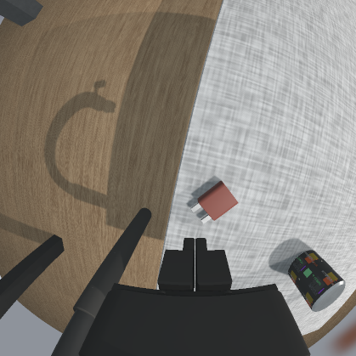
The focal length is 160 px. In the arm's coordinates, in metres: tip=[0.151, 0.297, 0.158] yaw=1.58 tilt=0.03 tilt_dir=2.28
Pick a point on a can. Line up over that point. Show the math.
Can: at (315, 280)
Going straight down, the gripper lands at: (193, 208)
Gap right in the picture ≈ 0.198 m
Gap up in the picture ≈ -0.117 m
Picture right, in the arm's axes = (cos(yaw), sin(yaw)) = (cos(1.58), sin(1.58)) = (-0.009, 1.000)
Picture up, in the arm's axes = (-sin(yaw), cos(yaw)) = (-1.000, -0.009)
Move = gap right × picture right + gap up × picture up = 0.198 × (-0.009, 1.000) + (-0.117) × (-1.000, -0.009) = (0.115, 0.199) m
Target = tip + move = (0.151, 0.297) + (0.115, 0.199) = (0.266, 0.496) m
Distance to move = √(0.115² + 0.199²) = 0.230 m
Lined up before moving (within 0.02 m)? 0.230 ≥ 0.02, so no
